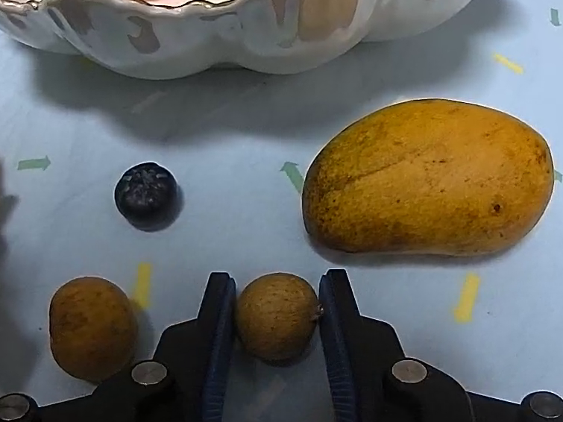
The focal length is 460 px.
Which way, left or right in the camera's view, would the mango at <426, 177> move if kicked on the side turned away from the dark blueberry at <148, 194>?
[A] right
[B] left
[B]
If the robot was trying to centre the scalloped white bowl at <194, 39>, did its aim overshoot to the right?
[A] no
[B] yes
[B]
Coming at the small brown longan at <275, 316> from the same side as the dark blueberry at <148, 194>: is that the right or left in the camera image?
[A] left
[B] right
[A]
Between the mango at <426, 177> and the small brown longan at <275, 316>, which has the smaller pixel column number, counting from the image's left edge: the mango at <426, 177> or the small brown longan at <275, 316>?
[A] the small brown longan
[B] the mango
[A]
